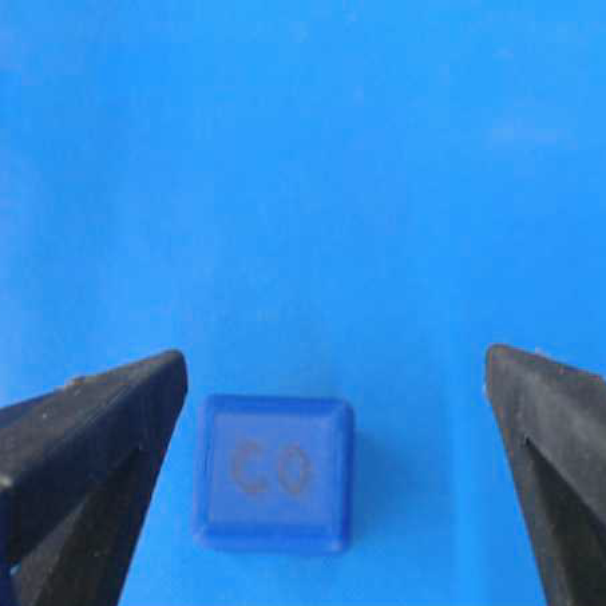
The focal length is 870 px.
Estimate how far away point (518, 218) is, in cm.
28.0
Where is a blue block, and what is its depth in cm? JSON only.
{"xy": [273, 471], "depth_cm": 22.2}
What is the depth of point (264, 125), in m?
0.290
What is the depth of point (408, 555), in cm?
25.7
